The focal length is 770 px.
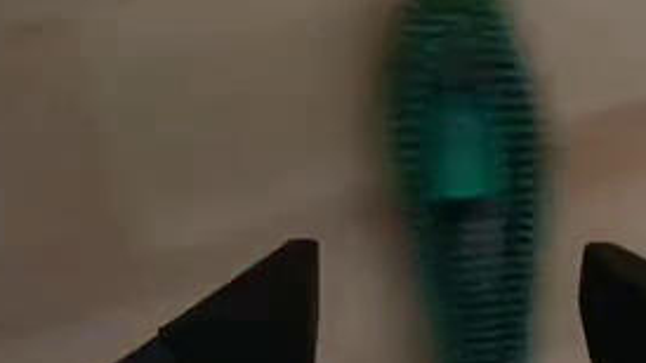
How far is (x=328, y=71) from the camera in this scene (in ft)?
0.404

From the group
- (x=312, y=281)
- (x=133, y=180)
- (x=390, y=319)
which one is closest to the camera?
(x=312, y=281)

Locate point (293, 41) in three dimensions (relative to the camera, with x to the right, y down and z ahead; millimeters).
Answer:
(-4, -22, 120)

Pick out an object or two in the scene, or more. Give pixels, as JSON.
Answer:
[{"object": "green cable", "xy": [458, 210]}]

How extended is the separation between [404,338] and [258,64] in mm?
60

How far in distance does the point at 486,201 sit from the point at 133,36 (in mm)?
66

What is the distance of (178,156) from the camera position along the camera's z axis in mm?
121

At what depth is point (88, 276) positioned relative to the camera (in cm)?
12.5

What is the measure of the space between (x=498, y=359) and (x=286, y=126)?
0.064 m

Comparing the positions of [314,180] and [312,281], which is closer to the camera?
[312,281]

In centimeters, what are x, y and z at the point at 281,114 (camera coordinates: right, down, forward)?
(-0.6, -1.1, 12.3)

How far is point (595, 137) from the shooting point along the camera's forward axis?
14.2cm

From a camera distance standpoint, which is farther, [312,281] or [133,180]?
[133,180]

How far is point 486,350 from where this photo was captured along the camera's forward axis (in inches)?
5.79

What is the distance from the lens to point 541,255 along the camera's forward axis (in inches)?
5.79

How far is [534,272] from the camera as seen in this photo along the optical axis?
14.5 cm

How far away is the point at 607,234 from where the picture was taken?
0.151 metres
